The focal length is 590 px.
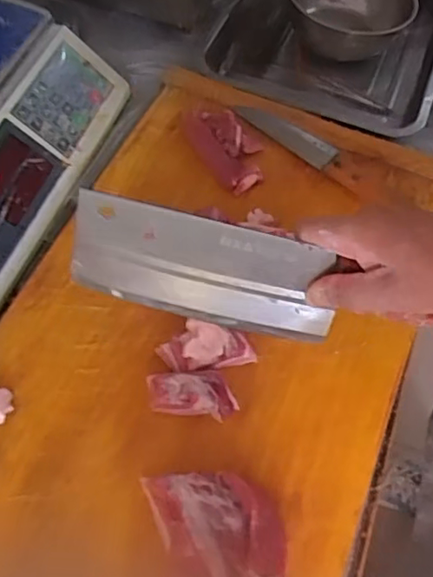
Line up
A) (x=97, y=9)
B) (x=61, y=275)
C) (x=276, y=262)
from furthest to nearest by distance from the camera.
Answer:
(x=97, y=9) > (x=61, y=275) > (x=276, y=262)

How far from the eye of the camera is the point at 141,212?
41.3cm

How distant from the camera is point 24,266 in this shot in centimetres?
60.9

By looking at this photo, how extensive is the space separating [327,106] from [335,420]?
0.38 meters

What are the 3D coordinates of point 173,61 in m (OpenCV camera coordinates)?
(-0.055, -0.283, 0.705)

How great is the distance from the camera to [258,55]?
732 mm

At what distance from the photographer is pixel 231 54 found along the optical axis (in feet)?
2.37

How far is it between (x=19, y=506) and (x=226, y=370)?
0.19m

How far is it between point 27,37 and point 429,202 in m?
0.46

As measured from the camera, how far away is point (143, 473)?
20.23 inches

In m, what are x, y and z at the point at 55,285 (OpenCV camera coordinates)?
(-0.153, -0.005, 0.574)

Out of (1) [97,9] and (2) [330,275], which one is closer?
(2) [330,275]

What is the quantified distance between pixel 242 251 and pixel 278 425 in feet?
0.60

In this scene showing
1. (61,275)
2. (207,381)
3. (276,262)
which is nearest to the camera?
(276,262)

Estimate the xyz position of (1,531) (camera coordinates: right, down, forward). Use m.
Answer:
(-0.164, 0.184, 0.495)

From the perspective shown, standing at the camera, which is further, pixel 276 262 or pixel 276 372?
pixel 276 372

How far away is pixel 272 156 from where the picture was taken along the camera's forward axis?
62.8 cm

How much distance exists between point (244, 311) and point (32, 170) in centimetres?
29.7

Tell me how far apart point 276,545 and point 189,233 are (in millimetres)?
240

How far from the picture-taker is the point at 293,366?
1.767 ft

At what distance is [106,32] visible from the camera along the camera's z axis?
73.4 cm

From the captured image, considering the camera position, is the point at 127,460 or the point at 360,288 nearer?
the point at 360,288

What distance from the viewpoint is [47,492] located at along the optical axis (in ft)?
1.66
